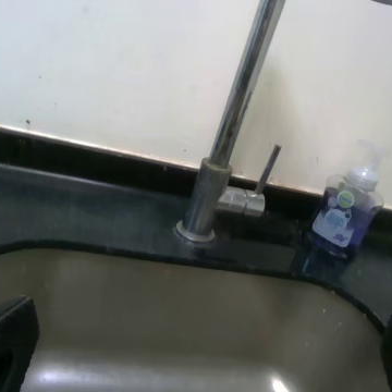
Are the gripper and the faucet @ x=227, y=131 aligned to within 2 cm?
no
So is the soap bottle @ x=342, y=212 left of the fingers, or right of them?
right
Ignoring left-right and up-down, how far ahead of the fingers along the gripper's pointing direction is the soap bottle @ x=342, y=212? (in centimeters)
34 cm
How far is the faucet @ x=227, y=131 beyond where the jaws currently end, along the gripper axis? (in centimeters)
30 cm
